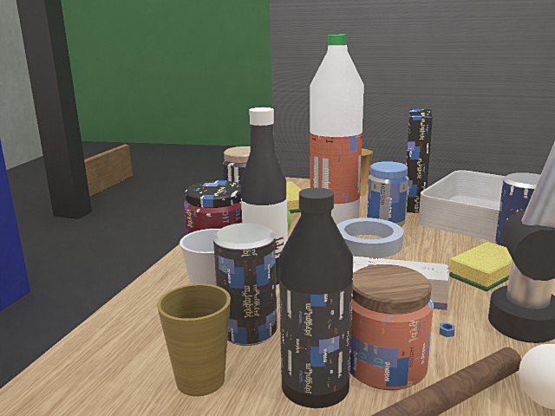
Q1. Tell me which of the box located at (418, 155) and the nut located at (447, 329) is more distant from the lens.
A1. box

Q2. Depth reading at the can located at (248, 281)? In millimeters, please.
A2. 549

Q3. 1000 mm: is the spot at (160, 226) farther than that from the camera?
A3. Yes

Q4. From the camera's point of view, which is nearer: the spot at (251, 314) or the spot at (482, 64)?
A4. spot at (251, 314)

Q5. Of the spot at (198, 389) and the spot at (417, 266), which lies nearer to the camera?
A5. spot at (198, 389)

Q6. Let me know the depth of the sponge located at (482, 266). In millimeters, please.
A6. 689

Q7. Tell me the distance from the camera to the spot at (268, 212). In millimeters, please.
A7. 673

